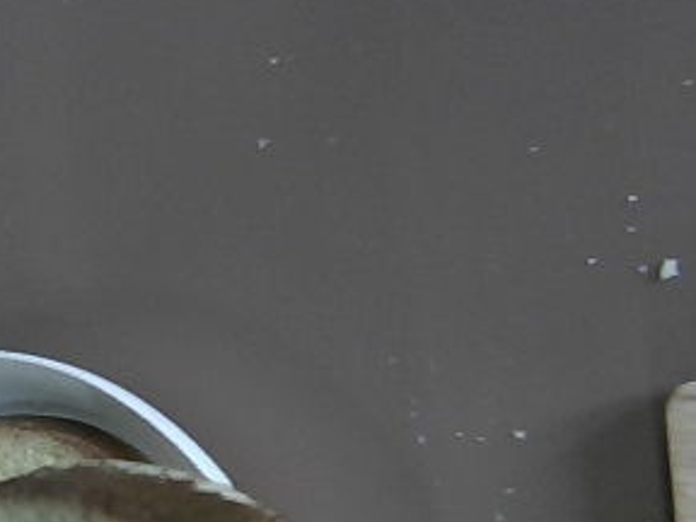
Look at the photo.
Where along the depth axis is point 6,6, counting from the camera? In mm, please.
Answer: The depth is 343 millimeters.
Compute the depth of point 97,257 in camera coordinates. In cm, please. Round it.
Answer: Its depth is about 33 centimeters.
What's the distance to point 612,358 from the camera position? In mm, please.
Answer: It's roughly 274 millimeters from the lens.
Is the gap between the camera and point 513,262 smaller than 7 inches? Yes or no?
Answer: no
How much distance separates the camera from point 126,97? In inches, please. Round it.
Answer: About 13 inches from the camera.
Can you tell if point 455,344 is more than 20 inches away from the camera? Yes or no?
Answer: no
